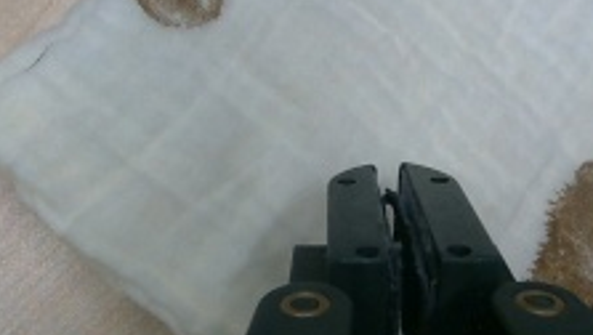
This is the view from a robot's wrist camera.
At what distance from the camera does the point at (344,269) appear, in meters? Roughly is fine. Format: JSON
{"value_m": 0.08}
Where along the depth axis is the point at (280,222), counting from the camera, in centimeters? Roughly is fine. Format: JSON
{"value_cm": 11}
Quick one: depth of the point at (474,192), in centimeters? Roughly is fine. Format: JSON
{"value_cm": 12}
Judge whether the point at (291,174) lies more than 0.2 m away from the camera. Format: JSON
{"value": false}
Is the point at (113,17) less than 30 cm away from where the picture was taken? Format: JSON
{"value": true}
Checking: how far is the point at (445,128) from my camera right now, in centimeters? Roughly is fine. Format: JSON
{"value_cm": 12}
